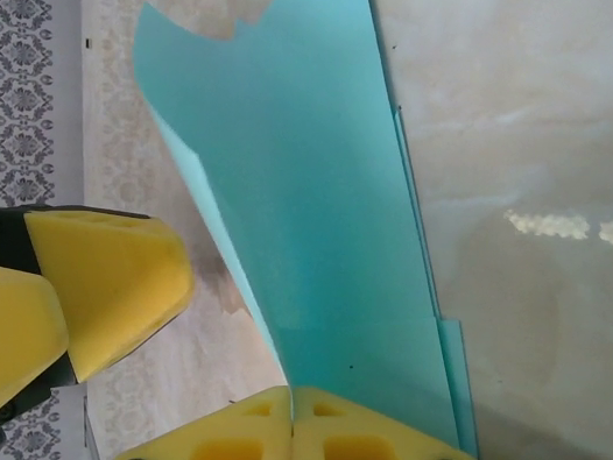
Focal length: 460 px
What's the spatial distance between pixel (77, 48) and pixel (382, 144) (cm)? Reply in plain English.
61.8 centimeters or so.
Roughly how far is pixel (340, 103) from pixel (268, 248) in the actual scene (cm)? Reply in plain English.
Straight line: 4.3 centimeters.
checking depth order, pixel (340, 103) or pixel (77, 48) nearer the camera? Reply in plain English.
That's pixel (340, 103).
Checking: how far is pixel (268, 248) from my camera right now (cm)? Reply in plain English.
That's 12.4 centimeters.
